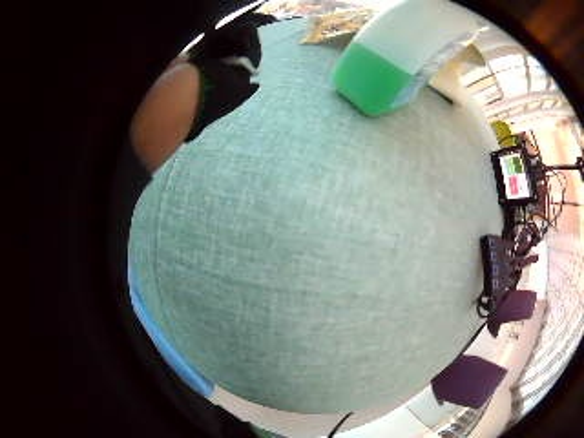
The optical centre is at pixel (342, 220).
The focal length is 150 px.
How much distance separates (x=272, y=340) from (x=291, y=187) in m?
0.108

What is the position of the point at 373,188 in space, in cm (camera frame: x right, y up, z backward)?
(2.3, 2.4, -10.9)

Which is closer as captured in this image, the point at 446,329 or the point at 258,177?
the point at 258,177

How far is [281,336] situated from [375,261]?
0.087 metres

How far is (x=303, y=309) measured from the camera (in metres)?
0.085

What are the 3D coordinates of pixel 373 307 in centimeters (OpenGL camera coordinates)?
(2.4, -6.7, -10.1)

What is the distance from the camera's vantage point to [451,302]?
4.99 inches

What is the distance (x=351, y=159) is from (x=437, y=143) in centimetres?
12.1

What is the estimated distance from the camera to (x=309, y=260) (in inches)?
3.63

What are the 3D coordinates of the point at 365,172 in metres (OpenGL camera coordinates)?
(0.018, 0.036, -0.107)

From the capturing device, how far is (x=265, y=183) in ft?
0.289

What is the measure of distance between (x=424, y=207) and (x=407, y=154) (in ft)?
0.169

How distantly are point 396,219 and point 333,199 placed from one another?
0.052m

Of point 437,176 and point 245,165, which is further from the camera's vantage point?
point 437,176

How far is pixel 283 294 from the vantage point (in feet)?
0.271

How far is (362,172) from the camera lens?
0.349ft

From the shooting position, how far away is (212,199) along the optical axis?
0.077 meters

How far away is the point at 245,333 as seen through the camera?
6.9 cm

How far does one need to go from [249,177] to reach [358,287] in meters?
0.108

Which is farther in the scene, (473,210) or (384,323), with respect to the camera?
(473,210)

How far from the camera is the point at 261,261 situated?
0.271 feet
